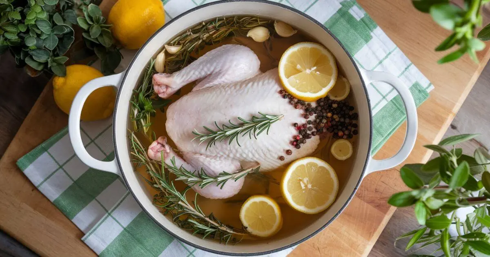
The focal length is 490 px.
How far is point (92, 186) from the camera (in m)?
0.607
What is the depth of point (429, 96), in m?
0.614
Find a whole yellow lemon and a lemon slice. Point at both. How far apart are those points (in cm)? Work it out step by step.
Whole yellow lemon: pixel (72, 87), depth ≈ 57.3 cm
Lemon slice: pixel (308, 71), depth ≈ 57.3 cm
Offset in the image plane ≈ 27.6 cm
Depth offset = 57.3 − 57.3 = 0.0 cm
Total distance = √(offset in the image plane² + depth offset²) = √(27.6² + 0.0²) = 27.6 cm
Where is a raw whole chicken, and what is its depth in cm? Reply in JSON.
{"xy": [221, 106], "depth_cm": 56.9}
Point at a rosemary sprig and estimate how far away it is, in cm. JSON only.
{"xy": [180, 200], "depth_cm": 57.3}
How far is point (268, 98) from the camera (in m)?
0.566
